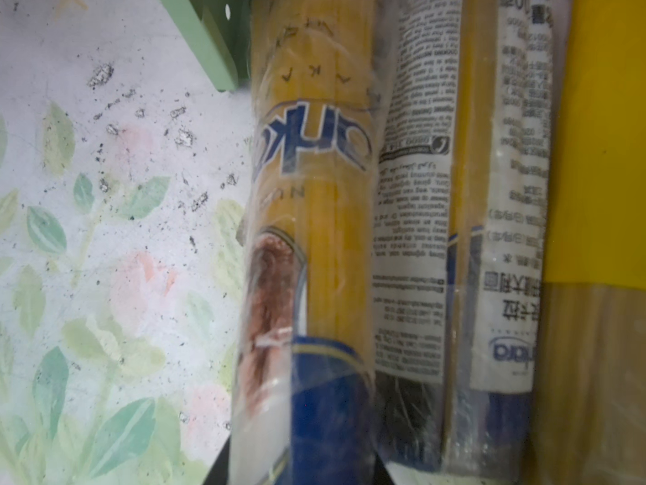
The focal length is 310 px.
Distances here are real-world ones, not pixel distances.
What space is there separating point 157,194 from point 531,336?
0.19m

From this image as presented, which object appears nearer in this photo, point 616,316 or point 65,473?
point 616,316

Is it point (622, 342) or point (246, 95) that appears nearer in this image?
point (622, 342)

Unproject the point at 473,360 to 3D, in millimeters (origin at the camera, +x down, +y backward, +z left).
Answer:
(42, -119, -57)

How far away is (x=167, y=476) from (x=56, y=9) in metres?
0.28

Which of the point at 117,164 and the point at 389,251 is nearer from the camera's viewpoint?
the point at 389,251

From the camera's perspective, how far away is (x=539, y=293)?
0.436 feet

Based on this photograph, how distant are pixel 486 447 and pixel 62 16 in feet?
1.04

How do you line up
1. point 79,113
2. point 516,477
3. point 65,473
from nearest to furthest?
point 516,477 < point 65,473 < point 79,113

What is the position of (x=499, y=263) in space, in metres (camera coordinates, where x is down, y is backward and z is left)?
(0.008, -0.123, -0.067)

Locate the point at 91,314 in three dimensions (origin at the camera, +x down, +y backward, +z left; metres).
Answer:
(0.039, -0.164, 0.135)

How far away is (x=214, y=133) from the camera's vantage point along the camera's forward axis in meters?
0.18

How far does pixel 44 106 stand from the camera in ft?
0.61

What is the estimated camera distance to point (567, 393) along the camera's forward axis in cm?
12.3

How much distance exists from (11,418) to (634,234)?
12.49 inches

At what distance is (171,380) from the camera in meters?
0.16

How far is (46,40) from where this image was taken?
0.632 feet

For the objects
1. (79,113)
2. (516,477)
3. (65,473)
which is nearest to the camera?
(516,477)

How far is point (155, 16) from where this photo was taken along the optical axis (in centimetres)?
19.0

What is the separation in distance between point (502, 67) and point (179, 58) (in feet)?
0.55

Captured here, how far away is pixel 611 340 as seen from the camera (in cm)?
12.1

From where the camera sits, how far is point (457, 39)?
0.14 meters

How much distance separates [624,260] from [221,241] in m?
0.17
